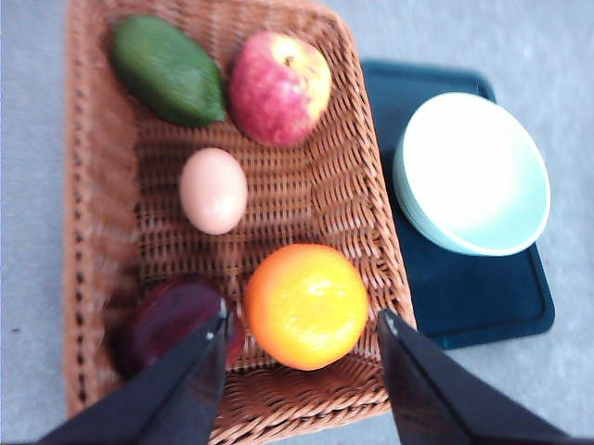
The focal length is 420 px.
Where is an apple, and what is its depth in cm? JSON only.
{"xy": [279, 88], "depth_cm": 27.2}
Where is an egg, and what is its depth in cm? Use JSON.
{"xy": [214, 190], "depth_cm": 26.8}
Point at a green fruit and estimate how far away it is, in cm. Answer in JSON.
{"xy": [168, 69], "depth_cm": 26.9}
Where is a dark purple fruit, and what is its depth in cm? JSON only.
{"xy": [172, 320], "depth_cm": 21.8}
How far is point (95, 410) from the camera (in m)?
0.077
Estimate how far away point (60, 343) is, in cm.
25.9
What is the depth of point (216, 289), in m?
0.236
